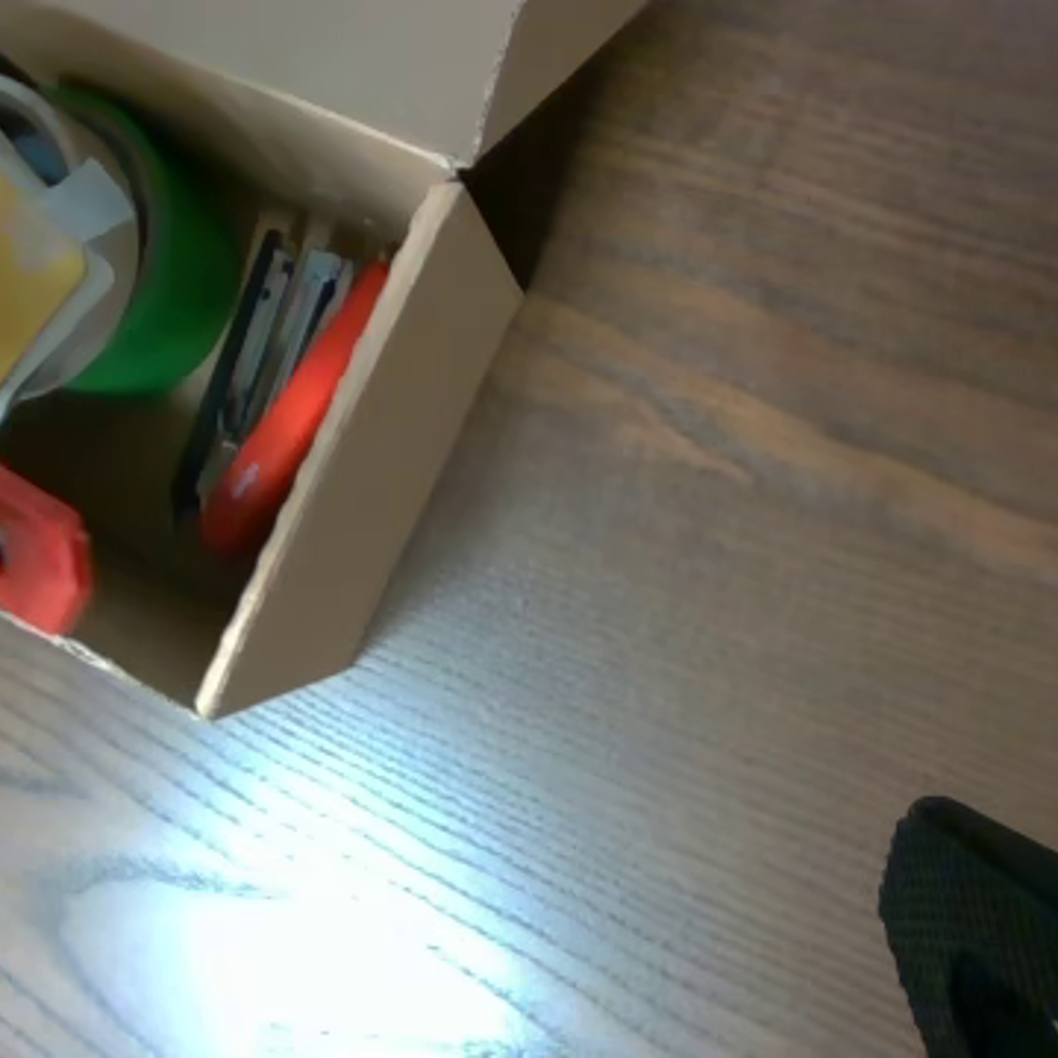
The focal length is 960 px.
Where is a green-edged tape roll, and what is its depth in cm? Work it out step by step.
Location: (177, 318)
Endpoints: (140, 128), (159, 391)
Span in the image = √((159 - 140)² + (391 - 128)²) = 264 px
Actual span ≈ 8.0 cm
Depth = focal length · actual span / span in the image = 960 · 8.0 / 264 = 29.1 cm
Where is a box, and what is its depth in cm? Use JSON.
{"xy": [348, 98], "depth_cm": 20.6}
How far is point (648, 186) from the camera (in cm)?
29.1
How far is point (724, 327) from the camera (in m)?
0.285
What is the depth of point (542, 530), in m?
0.297
